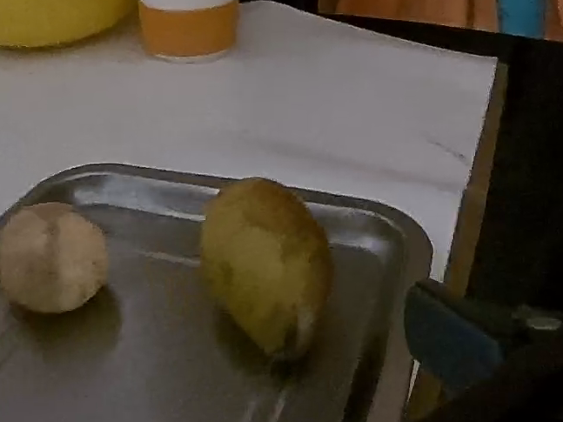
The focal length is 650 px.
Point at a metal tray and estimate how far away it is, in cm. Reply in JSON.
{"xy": [152, 391], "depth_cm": 23.2}
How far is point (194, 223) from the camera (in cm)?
32.6
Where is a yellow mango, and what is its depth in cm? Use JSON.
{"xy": [267, 278], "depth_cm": 23.1}
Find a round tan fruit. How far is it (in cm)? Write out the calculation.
Pixel: (52, 257)
Endpoints: (51, 202), (51, 315)
Size in the image = 315 - 202 = 113 px
Actual size: about 4.8 cm
Depth = focal length * actual size / size in the image = 650 * 4.8 / 113 = 27.6 cm
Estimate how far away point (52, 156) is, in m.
0.399
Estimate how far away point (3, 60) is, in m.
0.538
